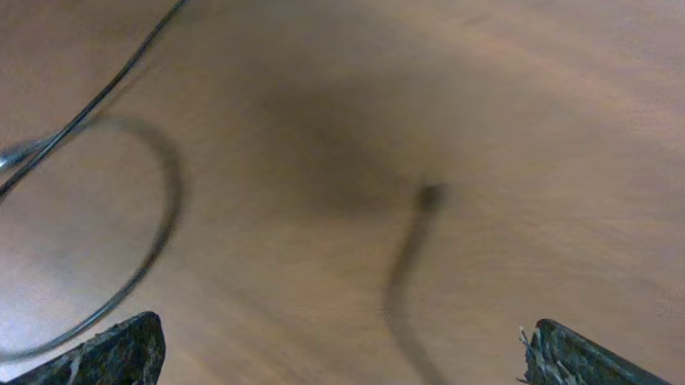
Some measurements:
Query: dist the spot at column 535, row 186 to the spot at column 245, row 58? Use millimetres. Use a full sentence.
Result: Measured in 3D, the distance from the spot at column 535, row 186 to the spot at column 245, row 58 is 221 mm.
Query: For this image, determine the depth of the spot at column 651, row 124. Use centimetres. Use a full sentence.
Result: Seen from the camera, the spot at column 651, row 124 lies at a depth of 25.2 cm.
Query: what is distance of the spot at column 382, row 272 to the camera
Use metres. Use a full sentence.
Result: Along the camera's viewing axis, the spot at column 382, row 272 is 0.223 m out.
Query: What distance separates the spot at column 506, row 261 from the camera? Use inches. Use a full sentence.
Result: Along the camera's viewing axis, the spot at column 506, row 261 is 8.8 in out.
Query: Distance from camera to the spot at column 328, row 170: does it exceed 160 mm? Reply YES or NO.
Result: YES
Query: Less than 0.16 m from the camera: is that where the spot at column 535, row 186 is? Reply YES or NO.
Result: NO
